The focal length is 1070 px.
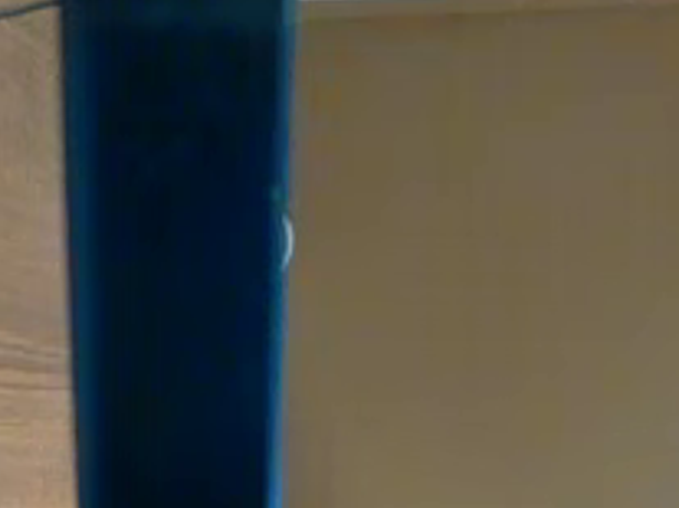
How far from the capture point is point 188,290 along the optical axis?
0.173 feet

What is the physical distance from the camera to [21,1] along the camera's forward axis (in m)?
0.532

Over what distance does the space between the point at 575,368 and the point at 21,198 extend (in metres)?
0.623

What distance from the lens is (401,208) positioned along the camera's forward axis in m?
1.077

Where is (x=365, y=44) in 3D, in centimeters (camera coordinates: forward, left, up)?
(111.6, -2.1, 21.0)

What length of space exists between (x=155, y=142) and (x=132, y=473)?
17 millimetres

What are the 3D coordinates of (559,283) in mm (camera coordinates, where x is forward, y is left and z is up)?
(1032, -199, -30)

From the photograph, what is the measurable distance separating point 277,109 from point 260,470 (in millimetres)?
18

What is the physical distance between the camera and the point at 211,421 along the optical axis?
54mm

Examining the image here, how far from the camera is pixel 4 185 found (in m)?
0.521

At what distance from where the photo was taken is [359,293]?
107.0 centimetres

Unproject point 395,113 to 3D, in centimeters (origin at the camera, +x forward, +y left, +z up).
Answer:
(109.7, -5.0, 13.8)

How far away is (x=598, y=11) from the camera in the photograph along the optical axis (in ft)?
3.536

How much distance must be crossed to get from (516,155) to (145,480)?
1030 millimetres

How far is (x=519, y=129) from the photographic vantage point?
1069mm

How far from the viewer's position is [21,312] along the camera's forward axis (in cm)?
54.0
